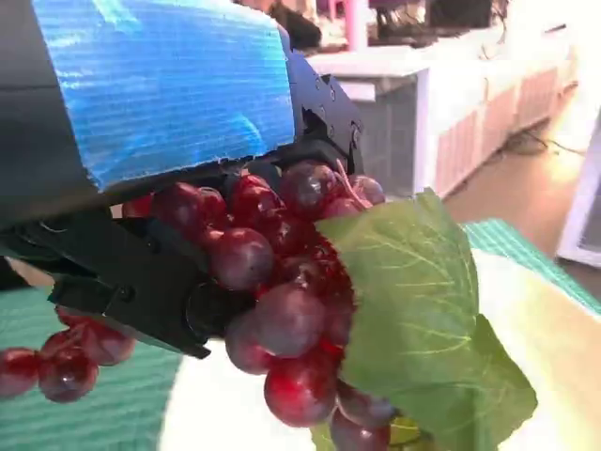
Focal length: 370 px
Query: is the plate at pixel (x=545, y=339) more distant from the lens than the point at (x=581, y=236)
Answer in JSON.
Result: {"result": false}
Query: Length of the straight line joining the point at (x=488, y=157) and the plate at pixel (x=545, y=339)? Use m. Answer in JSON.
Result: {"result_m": 2.26}
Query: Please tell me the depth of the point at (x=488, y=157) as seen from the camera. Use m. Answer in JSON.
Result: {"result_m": 2.20}
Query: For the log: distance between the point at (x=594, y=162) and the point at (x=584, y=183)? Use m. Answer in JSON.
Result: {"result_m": 0.08}
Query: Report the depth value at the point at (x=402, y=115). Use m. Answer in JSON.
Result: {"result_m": 1.57}
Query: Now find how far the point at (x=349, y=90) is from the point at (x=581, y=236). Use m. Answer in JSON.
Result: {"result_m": 0.99}
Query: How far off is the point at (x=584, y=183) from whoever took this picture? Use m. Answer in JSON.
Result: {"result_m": 1.21}
